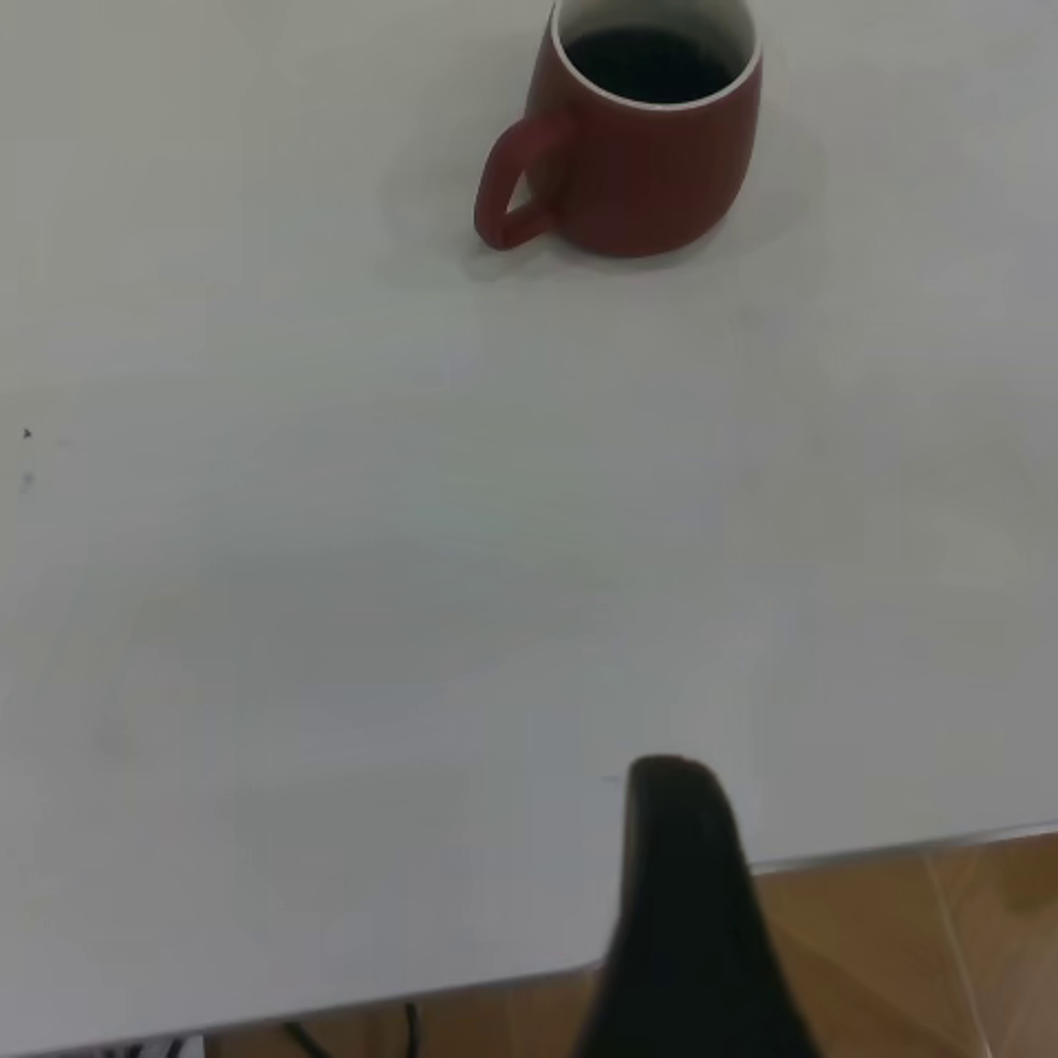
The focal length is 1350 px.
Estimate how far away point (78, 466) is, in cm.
53.8
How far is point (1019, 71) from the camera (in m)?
0.622
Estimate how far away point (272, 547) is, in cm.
52.2
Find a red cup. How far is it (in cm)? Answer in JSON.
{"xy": [653, 131], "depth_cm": 51.0}
